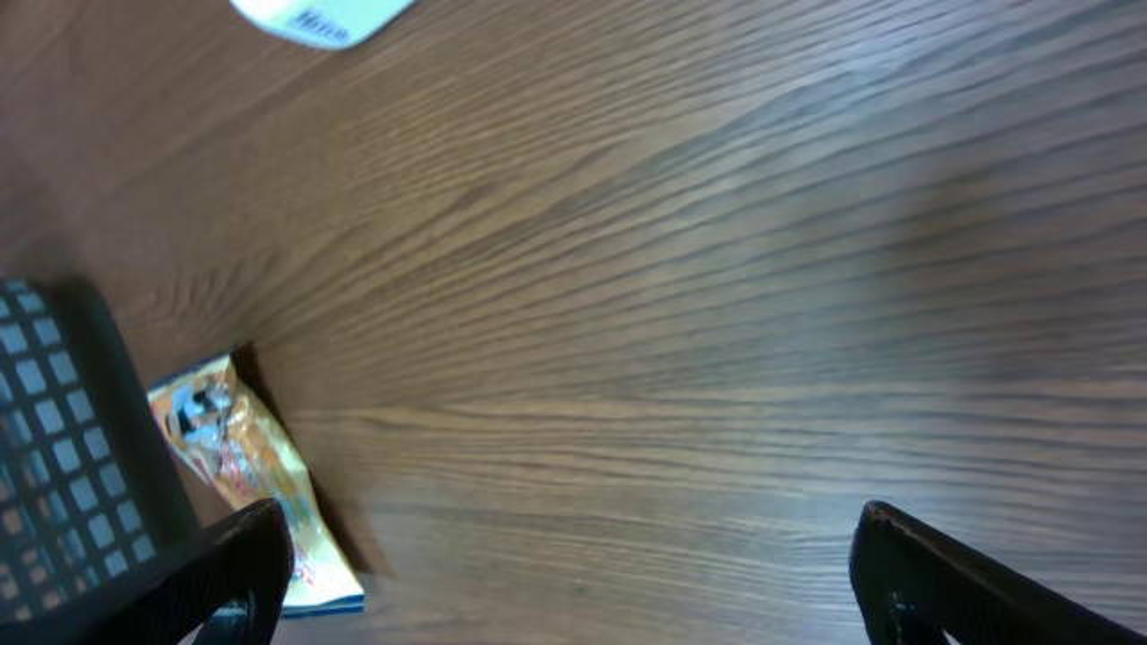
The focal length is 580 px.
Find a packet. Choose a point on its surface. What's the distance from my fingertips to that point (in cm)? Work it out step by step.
Where the fingertips would meet: at (567, 533), depth ≈ 9.5 cm
Packet: at (251, 475), depth ≈ 43.4 cm
Ahead = object depth - fingertip depth = 43.4 - 9.5 = 33.9 cm
Right of the fingertips ≈ -23.8 cm
Down from the fingertips ≈ 8.2 cm
Total distance = √(ahead² + right² + down²) = √(33.9² + (-23.8)² + 8.2²) = 42.2 cm
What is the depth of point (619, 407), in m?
0.298
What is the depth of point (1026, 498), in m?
0.220
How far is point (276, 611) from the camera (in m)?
0.093
